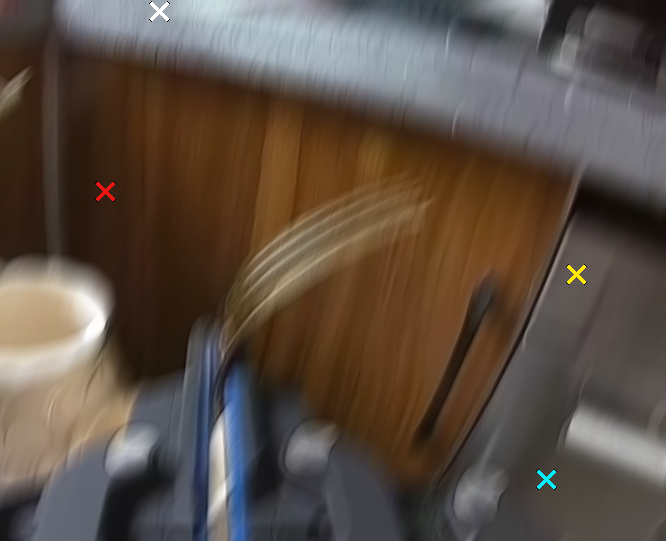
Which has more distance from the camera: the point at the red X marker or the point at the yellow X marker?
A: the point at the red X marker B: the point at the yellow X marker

A

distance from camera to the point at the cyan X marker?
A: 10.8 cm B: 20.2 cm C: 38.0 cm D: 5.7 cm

C

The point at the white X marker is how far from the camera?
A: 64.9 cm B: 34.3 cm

B

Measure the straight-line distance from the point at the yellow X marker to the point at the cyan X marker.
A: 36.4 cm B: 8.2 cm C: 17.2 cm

C

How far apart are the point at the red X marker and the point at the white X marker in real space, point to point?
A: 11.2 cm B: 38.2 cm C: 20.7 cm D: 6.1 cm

C

